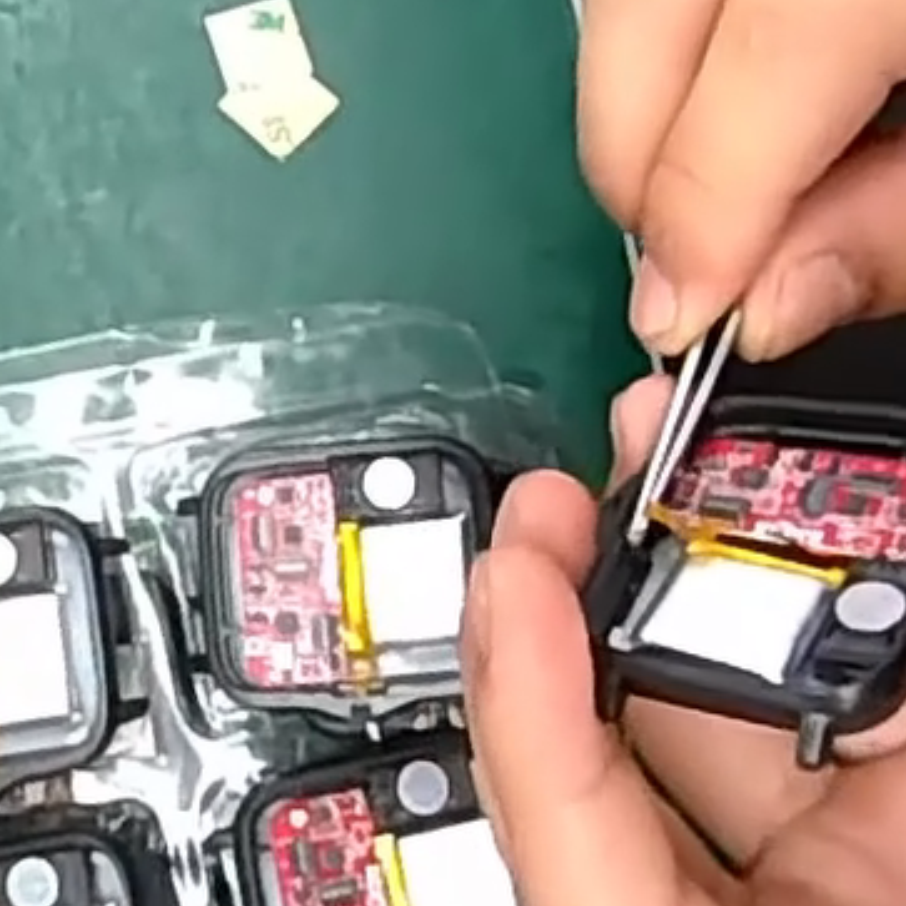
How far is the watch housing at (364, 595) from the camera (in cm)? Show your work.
Edges: (195, 534), (488, 534)
Actual size ≈ 4.3 cm
Apparent size = 488 - 195 = 293 px
Focal length ≈ 1550 px
Depth = focal length * actual size / apparent size = 1550 * 4.3 / 293 = 22.7 cm
